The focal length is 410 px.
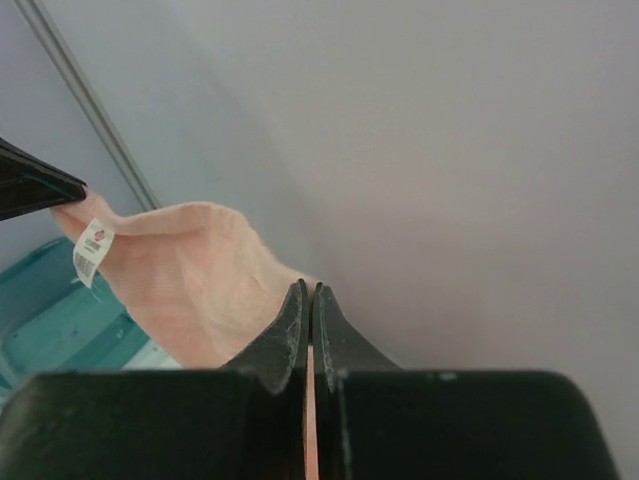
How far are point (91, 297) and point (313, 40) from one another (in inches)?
25.85

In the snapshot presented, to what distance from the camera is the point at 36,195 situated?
31.5 centimetres

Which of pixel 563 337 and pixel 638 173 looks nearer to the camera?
pixel 638 173

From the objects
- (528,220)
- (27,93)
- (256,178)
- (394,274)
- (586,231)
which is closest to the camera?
(586,231)

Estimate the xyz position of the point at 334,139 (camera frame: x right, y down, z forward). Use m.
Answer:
(0.013, -0.086, 0.350)

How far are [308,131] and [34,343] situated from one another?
63.0cm

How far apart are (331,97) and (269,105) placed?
8.5 centimetres

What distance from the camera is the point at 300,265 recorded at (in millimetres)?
544

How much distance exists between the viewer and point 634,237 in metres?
0.223

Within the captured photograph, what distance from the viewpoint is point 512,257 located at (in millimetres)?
290

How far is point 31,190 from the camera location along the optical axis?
31.2 centimetres

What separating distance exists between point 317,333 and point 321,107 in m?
0.274

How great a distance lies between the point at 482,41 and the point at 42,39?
744 mm

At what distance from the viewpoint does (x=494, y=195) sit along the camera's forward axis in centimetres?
27.1

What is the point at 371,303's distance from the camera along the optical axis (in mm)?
468

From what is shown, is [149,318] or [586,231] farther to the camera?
[149,318]

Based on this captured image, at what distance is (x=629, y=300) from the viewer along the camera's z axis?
246 mm

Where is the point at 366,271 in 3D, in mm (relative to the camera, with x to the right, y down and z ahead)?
(50, 34, 439)

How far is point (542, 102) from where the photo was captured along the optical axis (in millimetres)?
217

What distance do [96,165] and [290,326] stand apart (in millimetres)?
829

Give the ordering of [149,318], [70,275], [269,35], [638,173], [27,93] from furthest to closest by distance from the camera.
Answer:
[70,275]
[27,93]
[269,35]
[149,318]
[638,173]

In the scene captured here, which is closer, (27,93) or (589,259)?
(589,259)

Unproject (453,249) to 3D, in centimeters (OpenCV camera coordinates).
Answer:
(10.7, 0.8, 32.8)
